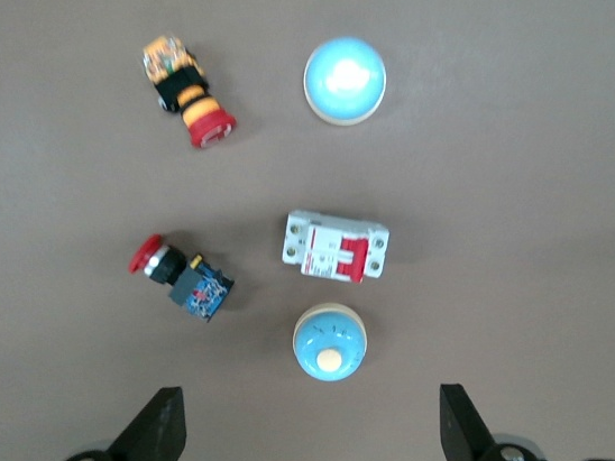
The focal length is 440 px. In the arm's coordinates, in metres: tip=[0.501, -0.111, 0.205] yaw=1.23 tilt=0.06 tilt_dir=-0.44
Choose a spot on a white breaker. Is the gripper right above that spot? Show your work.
White breaker: at (331, 247)
Where the gripper would land: (326, 262)
Offset right in the image ≈ 0.006 m
Offset up in the image ≈ 0.025 m
Image right, in the arm's axes = (cos(yaw), sin(yaw)) = (cos(1.23), sin(1.23)) = (0.334, 0.942)
Image up, in the arm's axes = (-sin(yaw), cos(yaw)) = (-0.942, 0.334)
Move = offset right × image right + offset up × image up = 0.006 × (0.334, 0.942) + 0.025 × (-0.942, 0.334) = (-0.022, 0.014) m
Goal = tip + move = (0.501, -0.111) + (-0.022, 0.014) = (0.479, -0.097) m
Length of the move = √((-0.022)² + 0.014²) = 0.026 m
Lined up (within 0.02 m)? 0.026 ≥ 0.02, so no
